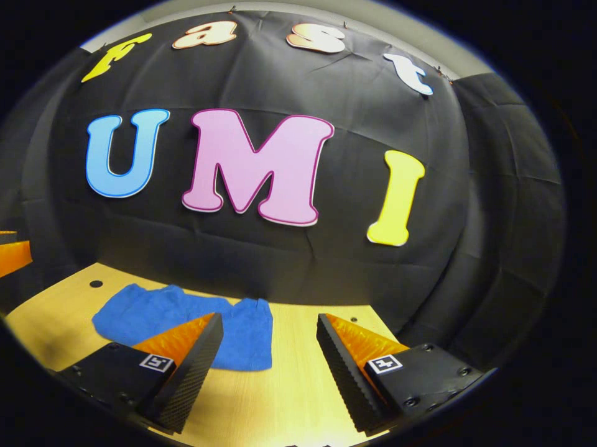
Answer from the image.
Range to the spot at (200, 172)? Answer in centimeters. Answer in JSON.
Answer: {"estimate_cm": 47.3}
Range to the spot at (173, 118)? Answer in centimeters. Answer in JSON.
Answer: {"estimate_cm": 42.2}
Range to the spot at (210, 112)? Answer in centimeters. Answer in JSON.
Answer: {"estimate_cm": 43.5}
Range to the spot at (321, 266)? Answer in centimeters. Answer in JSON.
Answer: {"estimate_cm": 58.6}
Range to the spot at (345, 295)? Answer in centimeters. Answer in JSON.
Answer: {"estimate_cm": 63.1}
